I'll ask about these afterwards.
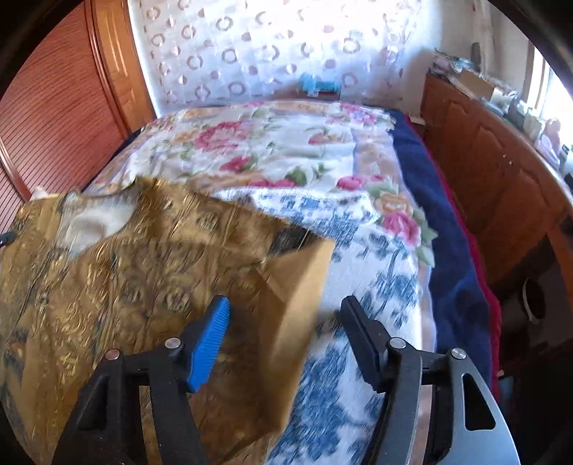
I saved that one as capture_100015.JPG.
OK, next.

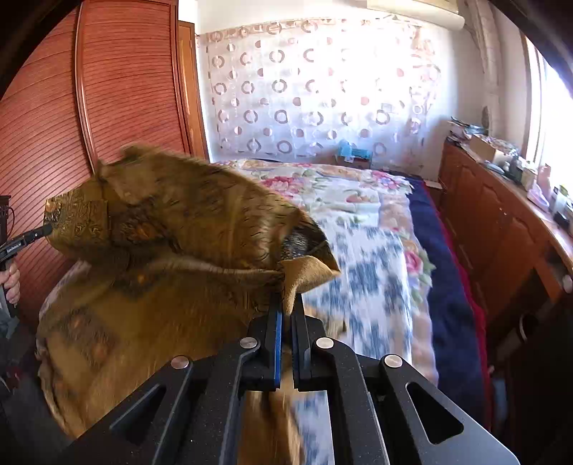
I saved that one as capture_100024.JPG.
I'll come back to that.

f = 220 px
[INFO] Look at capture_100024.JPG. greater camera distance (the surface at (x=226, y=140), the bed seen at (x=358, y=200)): the surface at (x=226, y=140)
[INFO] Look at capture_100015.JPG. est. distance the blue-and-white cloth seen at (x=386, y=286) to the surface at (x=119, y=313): 17.8 cm
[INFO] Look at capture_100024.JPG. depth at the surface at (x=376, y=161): 194.3 cm
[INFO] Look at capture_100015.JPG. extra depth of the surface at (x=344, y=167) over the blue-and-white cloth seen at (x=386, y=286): 48.1 cm
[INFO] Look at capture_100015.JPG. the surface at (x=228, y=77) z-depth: 137.5 cm
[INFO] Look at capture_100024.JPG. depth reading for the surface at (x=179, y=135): 112.8 cm
